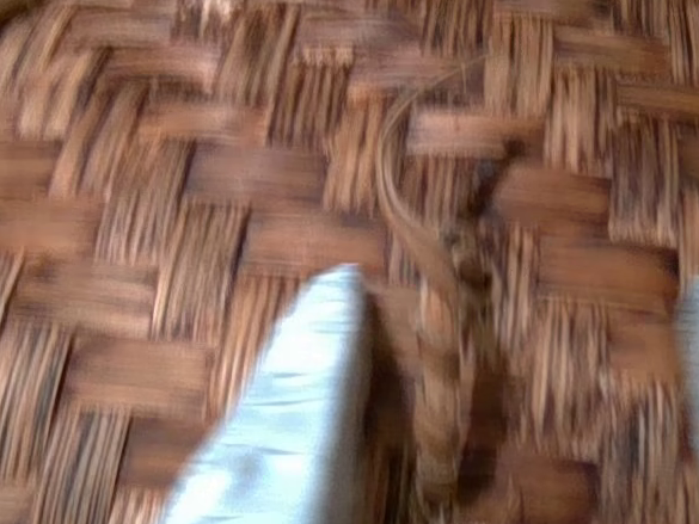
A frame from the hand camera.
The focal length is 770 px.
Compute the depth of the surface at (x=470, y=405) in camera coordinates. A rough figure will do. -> I'd say 13 cm.
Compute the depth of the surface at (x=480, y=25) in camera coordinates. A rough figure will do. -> I'd say 16 cm.
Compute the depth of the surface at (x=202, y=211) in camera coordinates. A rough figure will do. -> I'd say 15 cm.
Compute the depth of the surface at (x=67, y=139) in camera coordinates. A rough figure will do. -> I'd say 16 cm.
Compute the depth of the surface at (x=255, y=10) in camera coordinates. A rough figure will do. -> I'd say 16 cm.
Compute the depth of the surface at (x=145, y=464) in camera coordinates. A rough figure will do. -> I'd say 13 cm.
